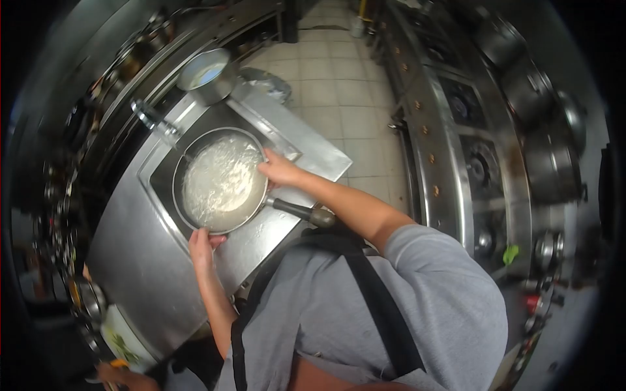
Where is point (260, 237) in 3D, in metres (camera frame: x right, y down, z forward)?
(-0.130, 0.116, 0.518)

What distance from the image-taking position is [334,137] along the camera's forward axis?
1483mm

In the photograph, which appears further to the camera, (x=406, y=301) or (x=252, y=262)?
(x=252, y=262)

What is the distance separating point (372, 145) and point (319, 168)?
3.513ft

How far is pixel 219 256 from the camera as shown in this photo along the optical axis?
0.516 m

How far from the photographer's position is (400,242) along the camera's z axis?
243 mm

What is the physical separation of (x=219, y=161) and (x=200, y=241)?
0.245 m

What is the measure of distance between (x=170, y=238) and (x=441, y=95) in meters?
1.273

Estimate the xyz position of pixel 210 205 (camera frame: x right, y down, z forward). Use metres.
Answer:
(-0.272, 0.030, 0.512)

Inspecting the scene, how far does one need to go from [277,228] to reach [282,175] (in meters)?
0.158

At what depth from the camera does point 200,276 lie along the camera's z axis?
1.234 ft

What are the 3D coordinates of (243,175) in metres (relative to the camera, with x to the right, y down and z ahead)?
(-0.181, -0.053, 0.535)

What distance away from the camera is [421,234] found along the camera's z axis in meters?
0.235

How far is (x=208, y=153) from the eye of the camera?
53.8cm

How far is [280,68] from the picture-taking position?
62.76 inches

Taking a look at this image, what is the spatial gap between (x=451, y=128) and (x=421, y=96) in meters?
0.272

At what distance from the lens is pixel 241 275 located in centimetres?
49.7

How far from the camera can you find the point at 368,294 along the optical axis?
0.184m

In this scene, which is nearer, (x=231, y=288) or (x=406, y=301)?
(x=406, y=301)

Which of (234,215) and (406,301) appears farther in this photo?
(234,215)

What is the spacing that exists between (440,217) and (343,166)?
0.578 meters

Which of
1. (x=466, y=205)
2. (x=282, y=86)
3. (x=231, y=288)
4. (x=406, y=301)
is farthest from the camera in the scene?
(x=282, y=86)

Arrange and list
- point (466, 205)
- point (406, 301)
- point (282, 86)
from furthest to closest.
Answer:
point (282, 86) → point (466, 205) → point (406, 301)
